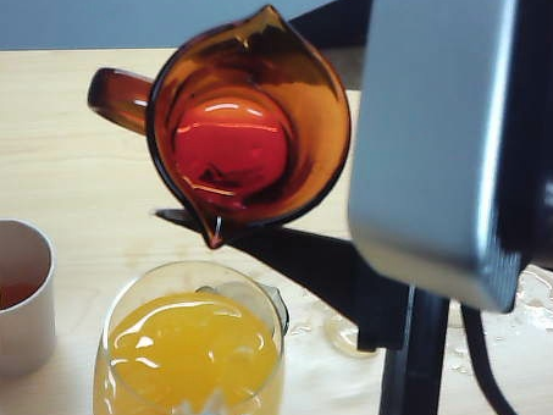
**Report the point-to-point distance between the surface at column 459, row 117 and the surface at column 9, row 228.**
34.0 cm

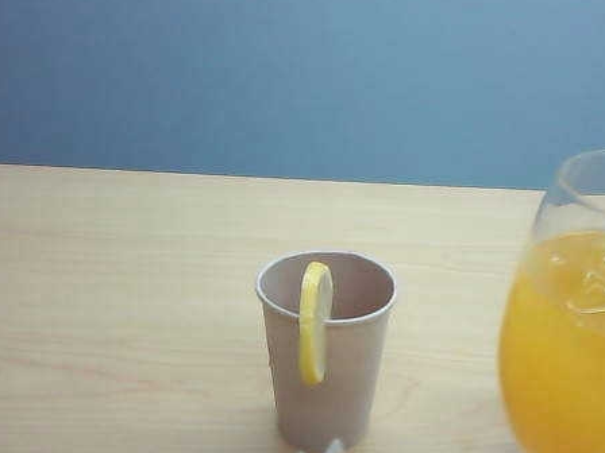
**Report the point-to-point distance between the surface at column 478, row 84 and the surface at column 416, row 393.**
41.4 cm

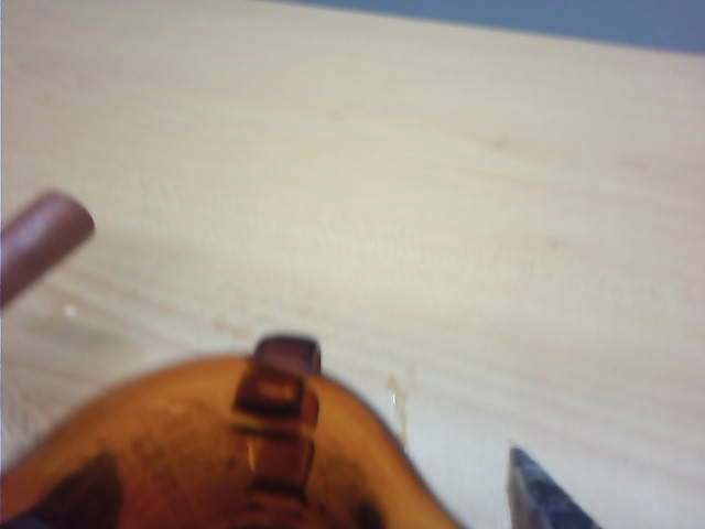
**Report the point-to-point distance between the surface at column 361, row 357 and the surface at column 390, row 160.**
12.6 cm

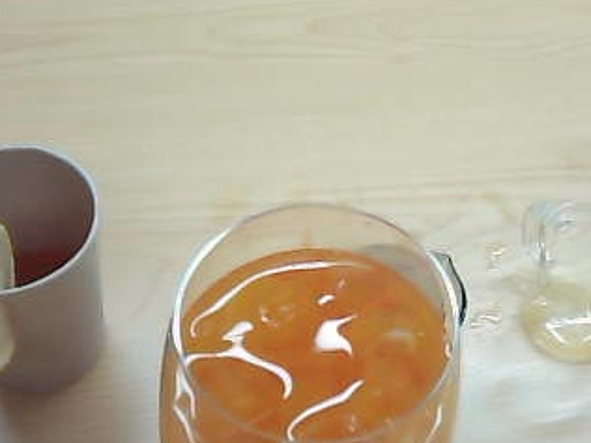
**Report the point-to-point distance between the surface at column 230, row 281 and the surface at column 178, row 77.**
34.4 cm

